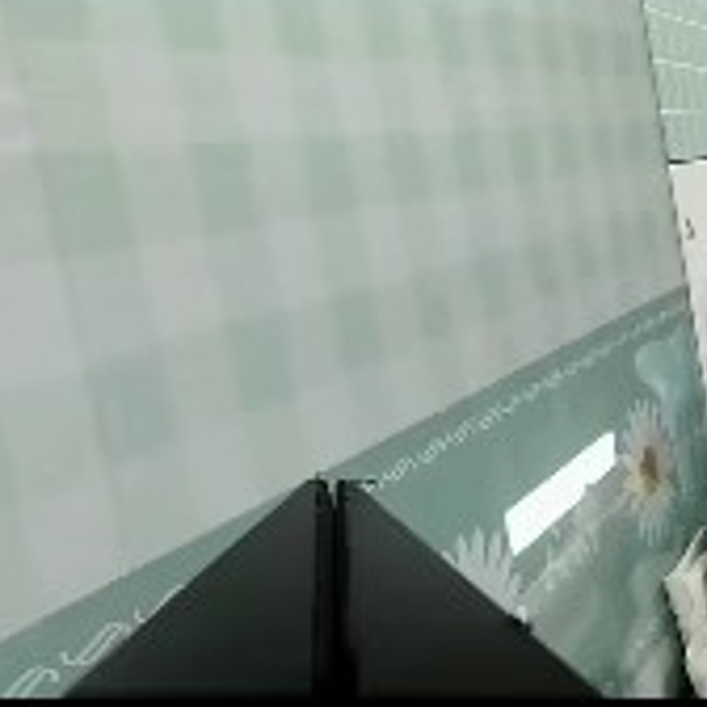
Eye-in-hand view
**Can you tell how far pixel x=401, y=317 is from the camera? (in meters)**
0.543 meters

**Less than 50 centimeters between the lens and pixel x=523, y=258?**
no

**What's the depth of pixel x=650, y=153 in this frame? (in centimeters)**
90.9 centimeters

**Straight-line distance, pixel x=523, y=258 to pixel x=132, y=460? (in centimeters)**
36.6 centimeters

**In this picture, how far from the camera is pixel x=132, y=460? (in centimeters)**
38.1 centimeters

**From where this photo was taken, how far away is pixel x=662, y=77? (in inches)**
38.1 inches

